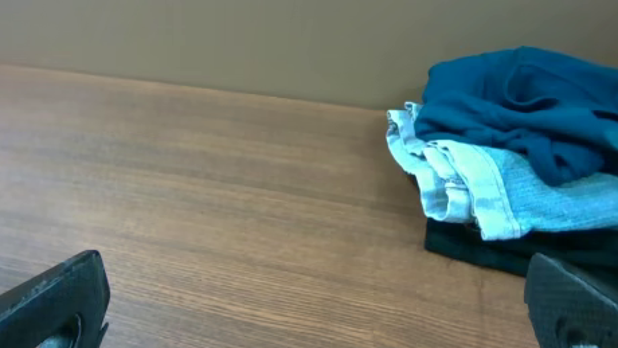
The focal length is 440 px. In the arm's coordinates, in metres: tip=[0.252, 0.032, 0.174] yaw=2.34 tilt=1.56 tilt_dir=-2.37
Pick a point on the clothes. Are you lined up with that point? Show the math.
Clothes: pixel (546, 161)
Going straight down, the gripper lands: below the picture
Offset right in the picture ≈ 0.187 m
Offset up in the picture ≈ 0.239 m
Picture right, in the arm's axes = (cos(yaw), sin(yaw)) = (cos(2.34), sin(2.34)) = (-0.696, 0.718)
Picture up, in the arm's axes = (-sin(yaw), cos(yaw)) = (-0.718, -0.696)
Move = offset right * picture right + offset up * picture up = 0.187 * (-0.696, 0.718) + 0.239 * (-0.718, -0.696) = (-0.302, -0.032) m
Goal = tip + move = (0.252, 0.032) + (-0.302, -0.032) = (-0.050, 0.000) m
Length of the move = sqrt((-0.302)^2 + (-0.032)^2) = 0.304 m
Lined up (within 0.02 m)? 0.304 >= 0.02, so no
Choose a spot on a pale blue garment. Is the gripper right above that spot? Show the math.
Pale blue garment: pixel (492, 190)
Going straight down, the gripper lands: below the picture
Offset right in the picture ≈ 0.143 m
Offset up in the picture ≈ 0.229 m
Picture right, in the arm's axes = (cos(yaw), sin(yaw)) = (cos(2.34), sin(2.34)) = (-0.696, 0.718)
Picture up, in the arm's axes = (-sin(yaw), cos(yaw)) = (-0.718, -0.696)
Move = offset right * picture right + offset up * picture up = 0.143 * (-0.696, 0.718) + 0.229 * (-0.718, -0.696) = (-0.264, -0.057) m
Goal = tip + move = (0.252, 0.032) + (-0.264, -0.057) = (-0.012, -0.025) m
Length of the move = sqrt((-0.264)^2 + (-0.057)^2) = 0.270 m
Lined up (within 0.02 m)? 0.270 >= 0.02, so no
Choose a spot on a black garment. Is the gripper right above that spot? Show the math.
Black garment: pixel (572, 250)
Going straight down, the gripper lands: below the picture
Offset right in the picture ≈ 0.207 m
Offset up in the picture ≈ 0.199 m
Picture right, in the arm's axes = (cos(yaw), sin(yaw)) = (cos(2.34), sin(2.34)) = (-0.696, 0.718)
Picture up, in the arm's axes = (-sin(yaw), cos(yaw)) = (-0.718, -0.696)
Move = offset right * picture right + offset up * picture up = 0.207 * (-0.696, 0.718) + 0.199 * (-0.718, -0.696) = (-0.287, 0.010) m
Goal = tip + move = (0.252, 0.032) + (-0.287, 0.010) = (-0.035, 0.042) m
Length of the move = sqrt((-0.287)^2 + 0.010^2) = 0.287 m
Lined up (within 0.02 m)? 0.287 >= 0.02, so no
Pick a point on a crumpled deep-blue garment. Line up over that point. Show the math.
Crumpled deep-blue garment: pixel (552, 116)
Going straight down, the gripper lands: below the picture
Offset right in the picture ≈ 0.199 m
Offset up in the picture ≈ 0.269 m
Picture right, in the arm's axes = (cos(yaw), sin(yaw)) = (cos(2.34), sin(2.34)) = (-0.696, 0.718)
Picture up, in the arm's axes = (-sin(yaw), cos(yaw)) = (-0.718, -0.696)
Move = offset right * picture right + offset up * picture up = 0.199 * (-0.696, 0.718) + 0.269 * (-0.718, -0.696) = (-0.332, -0.044) m
Goal = tip + move = (0.252, 0.032) + (-0.332, -0.044) = (-0.080, -0.012) m
Length of the move = sqrt((-0.332)^2 + (-0.044)^2) = 0.335 m
Lined up before moving (within 0.02 m)? 0.335 >= 0.02, so no
